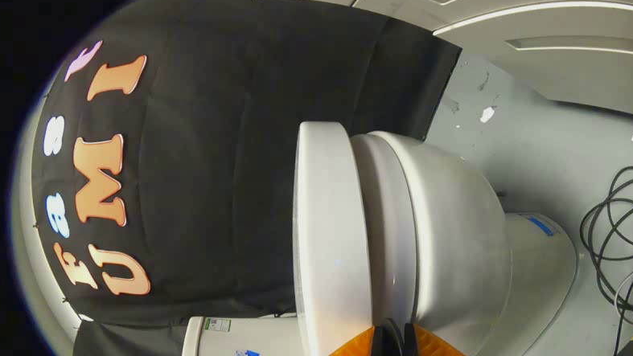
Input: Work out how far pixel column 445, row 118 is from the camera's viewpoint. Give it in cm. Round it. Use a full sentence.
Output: From where the picture was taken, pixel column 445, row 118 is about 88 cm away.
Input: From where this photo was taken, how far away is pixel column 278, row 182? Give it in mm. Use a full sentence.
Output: The range from the camera to pixel column 278, row 182 is 1074 mm.
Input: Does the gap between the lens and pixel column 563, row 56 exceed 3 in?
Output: Yes
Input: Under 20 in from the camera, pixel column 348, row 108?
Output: No
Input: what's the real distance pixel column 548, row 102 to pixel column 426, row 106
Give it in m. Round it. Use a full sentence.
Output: Pixel column 548, row 102 and pixel column 426, row 106 sit about 0.67 m from each other.
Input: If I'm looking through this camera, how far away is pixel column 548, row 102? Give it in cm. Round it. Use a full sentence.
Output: In camera coordinates, pixel column 548, row 102 has a depth of 39 cm.
